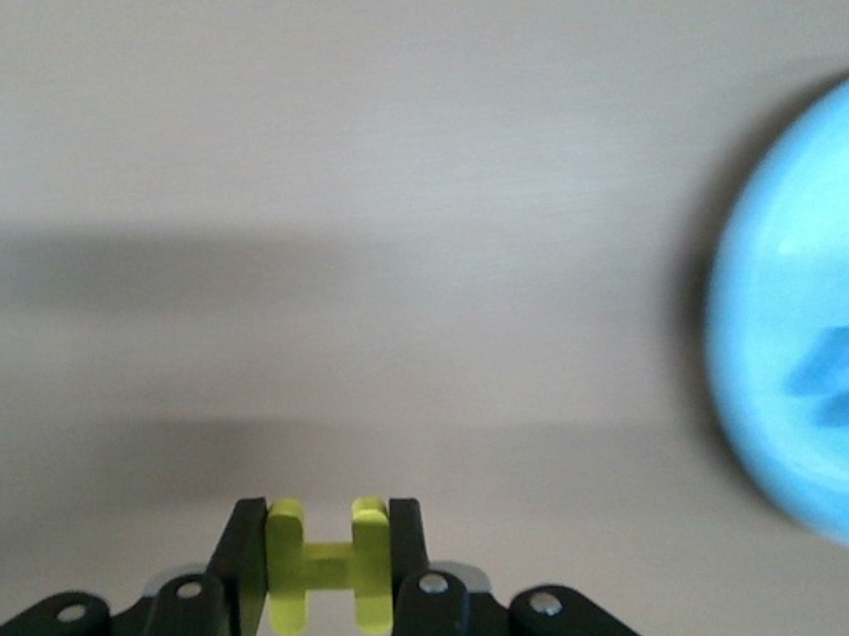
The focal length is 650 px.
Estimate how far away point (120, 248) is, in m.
0.239
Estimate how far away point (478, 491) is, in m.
0.259
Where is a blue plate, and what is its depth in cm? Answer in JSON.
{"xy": [804, 285], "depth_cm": 25.4}
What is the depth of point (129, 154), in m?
0.236
